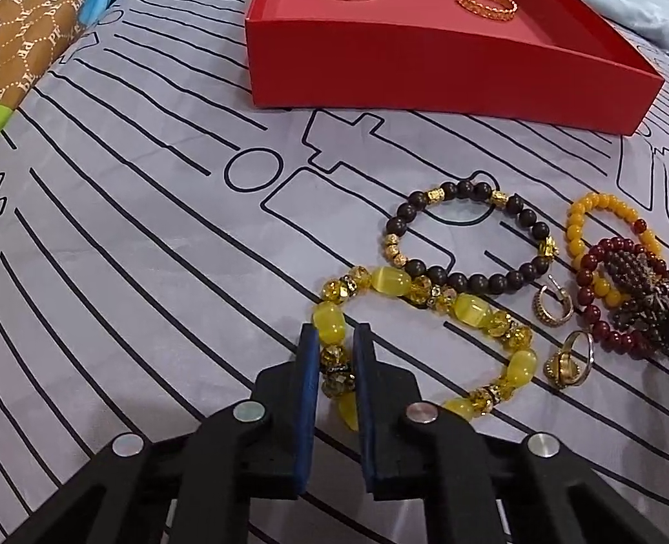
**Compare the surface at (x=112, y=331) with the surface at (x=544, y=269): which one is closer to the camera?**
The surface at (x=112, y=331)

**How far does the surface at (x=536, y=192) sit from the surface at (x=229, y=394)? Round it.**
About 0.16 m

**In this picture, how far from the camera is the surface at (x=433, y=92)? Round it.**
About 0.18 m

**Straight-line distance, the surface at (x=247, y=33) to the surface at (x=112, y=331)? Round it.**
About 0.13 m

